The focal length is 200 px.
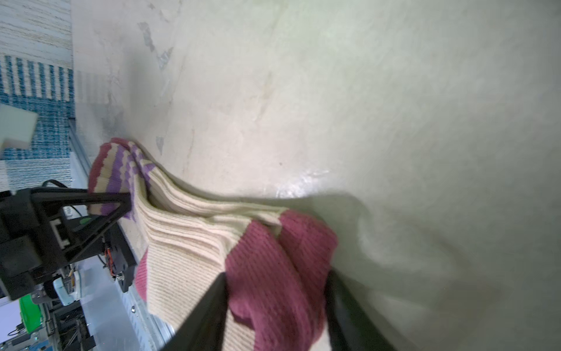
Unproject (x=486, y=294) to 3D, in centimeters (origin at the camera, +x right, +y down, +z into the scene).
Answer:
(6.9, 3.7, 6.5)

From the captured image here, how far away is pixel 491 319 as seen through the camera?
0.07 m

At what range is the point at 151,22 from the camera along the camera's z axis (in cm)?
18.0

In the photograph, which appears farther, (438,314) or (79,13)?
(79,13)

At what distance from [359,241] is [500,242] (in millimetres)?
43

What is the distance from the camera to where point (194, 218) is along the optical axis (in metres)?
0.14

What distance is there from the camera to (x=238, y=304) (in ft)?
0.28

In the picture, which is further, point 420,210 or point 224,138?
point 224,138

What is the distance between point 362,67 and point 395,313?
0.10 meters

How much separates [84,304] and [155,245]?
0.73 meters

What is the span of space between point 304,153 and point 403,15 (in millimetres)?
60

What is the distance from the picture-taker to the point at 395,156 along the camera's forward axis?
76mm

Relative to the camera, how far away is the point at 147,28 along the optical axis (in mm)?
186

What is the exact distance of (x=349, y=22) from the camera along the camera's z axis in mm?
80

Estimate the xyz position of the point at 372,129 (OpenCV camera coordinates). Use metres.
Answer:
(0.039, -0.017, 0.080)

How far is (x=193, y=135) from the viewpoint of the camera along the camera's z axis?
0.513 feet

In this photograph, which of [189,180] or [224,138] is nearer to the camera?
[224,138]
